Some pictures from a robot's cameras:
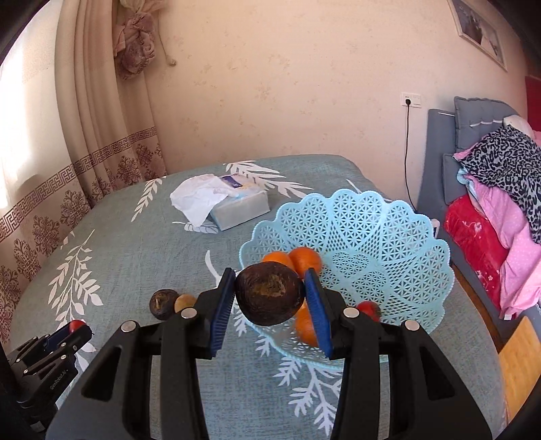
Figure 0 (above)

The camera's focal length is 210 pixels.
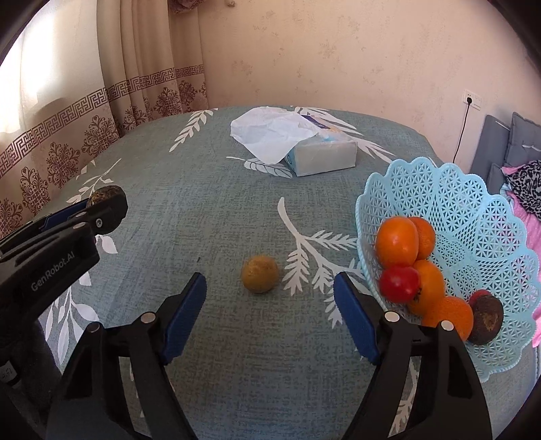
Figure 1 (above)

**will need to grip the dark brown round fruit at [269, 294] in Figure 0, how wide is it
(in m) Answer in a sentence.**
The dark brown round fruit at [269, 294] in Figure 0 measures 0.039 metres across.

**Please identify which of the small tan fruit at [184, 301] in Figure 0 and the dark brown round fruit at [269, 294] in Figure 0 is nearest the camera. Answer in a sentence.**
Looking at the small tan fruit at [184, 301] in Figure 0 and the dark brown round fruit at [269, 294] in Figure 0, what sits nearer the lens is the dark brown round fruit.

